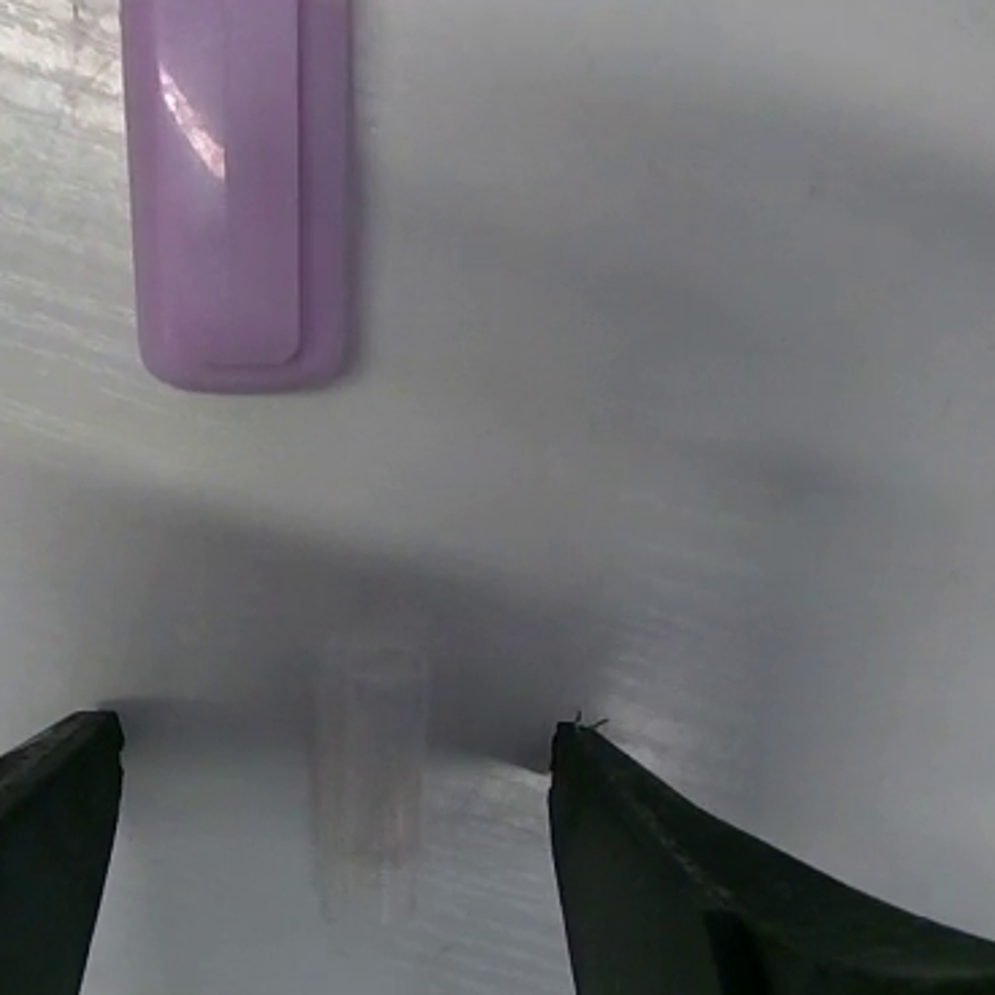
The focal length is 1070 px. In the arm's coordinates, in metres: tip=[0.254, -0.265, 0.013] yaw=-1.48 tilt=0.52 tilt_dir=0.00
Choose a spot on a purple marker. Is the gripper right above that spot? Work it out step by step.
Purple marker: at (236, 47)
Spot straight below the gripper: (327, 736)
Gap right in the image ≈ -0.009 m
Gap up in the image ≈ 0.085 m
Image right, in the arm's axes = (cos(yaw), sin(yaw)) = (cos(-1.48), sin(-1.48)) = (0.091, -0.996)
Image up, in the arm's axes = (-sin(yaw), cos(yaw)) = (0.996, 0.091)
Move = gap right × image right + gap up × image up = -0.009 × (0.091, -0.996) + 0.085 × (0.996, 0.091) = (0.084, 0.017) m
Goal = tip + move = (0.254, -0.265) + (0.084, 0.017) = (0.338, -0.248) m
Distance to move = √(0.084² + 0.017²) = 0.086 m
Lined up (within 0.02 m)? 0.086 ≥ 0.02, so no
